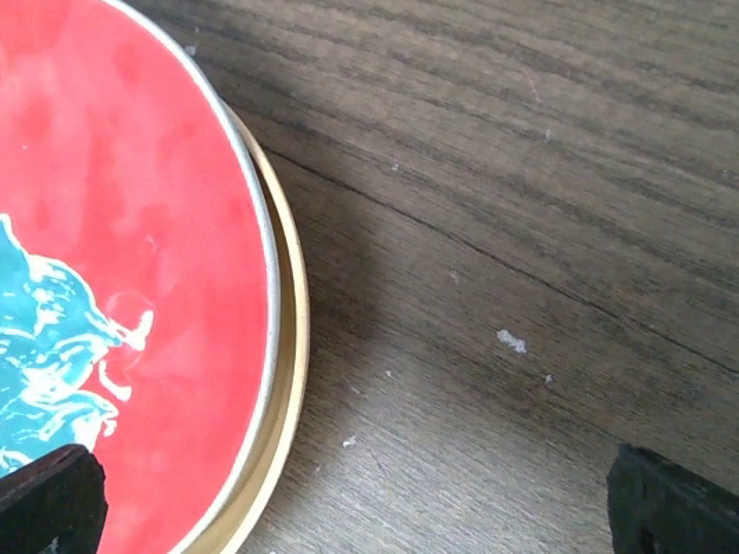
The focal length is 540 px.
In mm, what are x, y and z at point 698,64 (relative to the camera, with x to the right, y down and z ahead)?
(93, -60, 157)

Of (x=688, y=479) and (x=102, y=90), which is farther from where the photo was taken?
(x=102, y=90)

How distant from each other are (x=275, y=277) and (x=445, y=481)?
0.080m

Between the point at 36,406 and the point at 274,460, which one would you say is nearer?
the point at 274,460

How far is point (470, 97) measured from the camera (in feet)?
0.570

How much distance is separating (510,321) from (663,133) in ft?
0.225

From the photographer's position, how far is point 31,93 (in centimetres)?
18.3

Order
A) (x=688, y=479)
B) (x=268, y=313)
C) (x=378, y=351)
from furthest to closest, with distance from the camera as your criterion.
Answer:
1. (x=378, y=351)
2. (x=268, y=313)
3. (x=688, y=479)

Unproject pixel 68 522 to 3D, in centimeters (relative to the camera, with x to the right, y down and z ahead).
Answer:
(-4.7, 3.8, 8.1)

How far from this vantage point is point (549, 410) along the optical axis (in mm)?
158

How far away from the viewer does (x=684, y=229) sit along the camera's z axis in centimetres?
15.3

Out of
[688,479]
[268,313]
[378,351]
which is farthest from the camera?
[378,351]

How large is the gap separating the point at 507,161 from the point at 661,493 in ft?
0.366

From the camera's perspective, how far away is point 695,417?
148 millimetres

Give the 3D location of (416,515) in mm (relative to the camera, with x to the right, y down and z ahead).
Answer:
(14, 73, 165)

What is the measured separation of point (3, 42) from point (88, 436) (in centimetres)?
13.8

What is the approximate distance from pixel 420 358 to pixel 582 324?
49mm

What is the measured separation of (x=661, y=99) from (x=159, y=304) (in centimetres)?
16.5

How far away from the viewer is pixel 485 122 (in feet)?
0.563

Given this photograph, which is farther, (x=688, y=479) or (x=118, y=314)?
(x=118, y=314)

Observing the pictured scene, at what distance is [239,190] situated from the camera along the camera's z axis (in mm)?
155

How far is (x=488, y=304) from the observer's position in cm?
16.6

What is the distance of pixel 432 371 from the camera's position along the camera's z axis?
169mm
